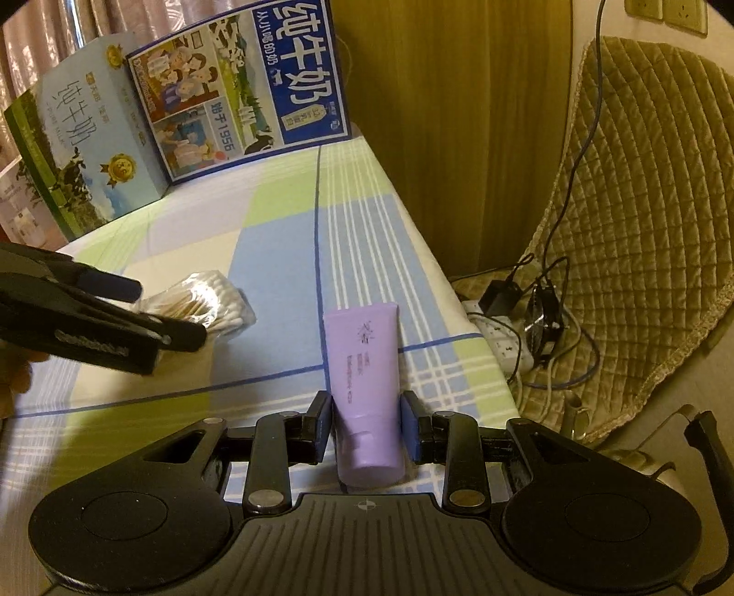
- the surface at (231, 36) camera depth (cm): 29.4
- straight-line distance the surface at (391, 216) to the surface at (347, 416) (cm): 20.1
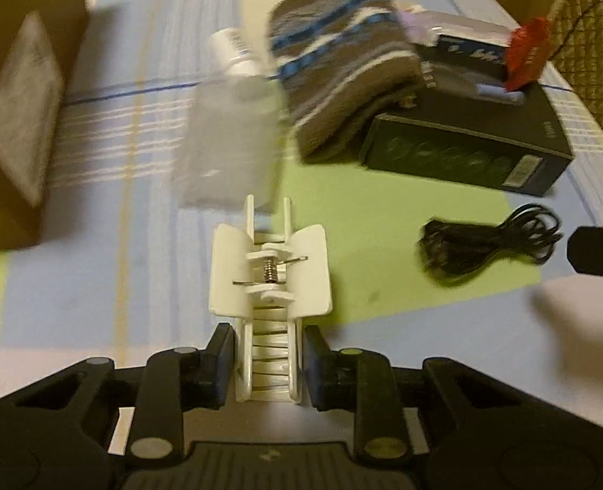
- the surface at (171, 262) camera depth (cm): 18.6
- straight-line distance the surface at (219, 220) to the surface at (511, 88) (cm): 19.4
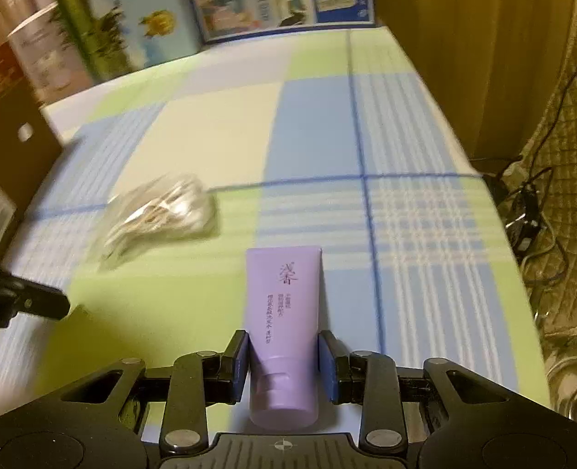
- the surface at (449, 403) camera depth (cm): 6.3
- straight-line distance the surface at (99, 225) to the surface at (215, 1) (cm): 40.8
